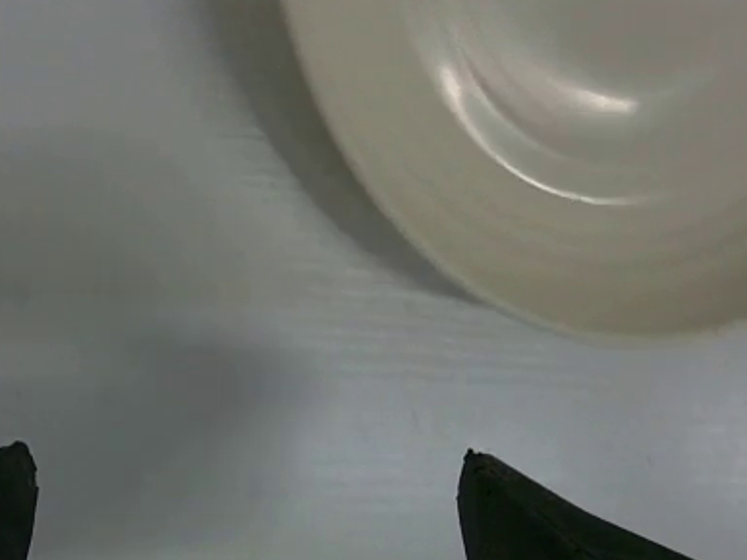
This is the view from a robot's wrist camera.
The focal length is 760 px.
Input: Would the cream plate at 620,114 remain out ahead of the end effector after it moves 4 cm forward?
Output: yes
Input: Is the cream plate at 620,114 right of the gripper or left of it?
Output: right
